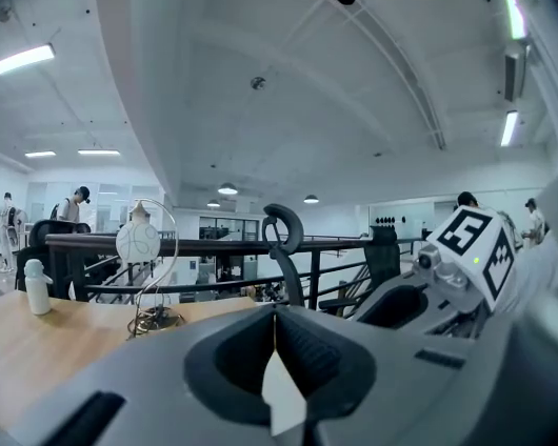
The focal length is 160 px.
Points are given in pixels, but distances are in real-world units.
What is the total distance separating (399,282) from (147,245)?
550mm

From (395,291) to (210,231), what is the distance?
6.09 m

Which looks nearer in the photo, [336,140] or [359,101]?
[359,101]

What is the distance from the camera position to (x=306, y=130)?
311.3 cm

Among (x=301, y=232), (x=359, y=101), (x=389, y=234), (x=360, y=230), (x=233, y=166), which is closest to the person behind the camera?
(x=301, y=232)

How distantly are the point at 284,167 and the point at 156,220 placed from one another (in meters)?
3.93

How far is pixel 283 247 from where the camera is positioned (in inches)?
18.85

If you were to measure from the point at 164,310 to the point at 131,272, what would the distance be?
1522 millimetres

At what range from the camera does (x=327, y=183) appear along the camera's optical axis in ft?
17.64

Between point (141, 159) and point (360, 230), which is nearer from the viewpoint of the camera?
point (141, 159)

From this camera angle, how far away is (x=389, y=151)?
3.70 m

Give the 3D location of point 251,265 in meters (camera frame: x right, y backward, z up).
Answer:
(-1.132, -6.210, -1.736)

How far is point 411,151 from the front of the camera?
11.704 ft

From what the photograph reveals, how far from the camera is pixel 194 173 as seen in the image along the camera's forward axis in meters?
4.37

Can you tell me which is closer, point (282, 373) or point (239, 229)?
point (282, 373)

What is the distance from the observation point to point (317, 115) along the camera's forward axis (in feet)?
8.73

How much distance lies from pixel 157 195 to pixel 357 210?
6.49m

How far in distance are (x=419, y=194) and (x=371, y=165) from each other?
1618 mm

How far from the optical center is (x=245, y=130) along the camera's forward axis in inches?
117.99

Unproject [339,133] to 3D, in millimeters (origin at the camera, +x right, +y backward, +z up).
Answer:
(1351, -3151, 2013)

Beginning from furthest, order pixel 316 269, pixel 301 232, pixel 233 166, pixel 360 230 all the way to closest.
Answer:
pixel 360 230, pixel 233 166, pixel 316 269, pixel 301 232

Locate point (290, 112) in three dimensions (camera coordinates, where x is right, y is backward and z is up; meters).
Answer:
(0.211, -2.585, 2.056)

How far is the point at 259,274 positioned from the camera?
6.11m
